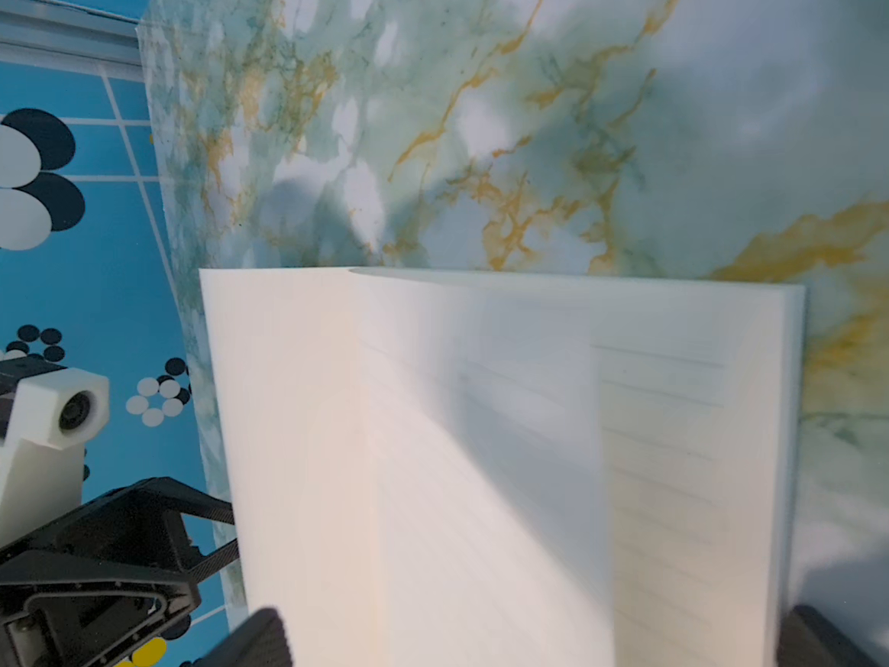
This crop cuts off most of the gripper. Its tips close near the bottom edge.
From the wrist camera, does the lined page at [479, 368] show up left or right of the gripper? left
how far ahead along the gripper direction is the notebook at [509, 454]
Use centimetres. around 5.0 cm
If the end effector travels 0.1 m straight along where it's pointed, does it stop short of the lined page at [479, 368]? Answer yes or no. no
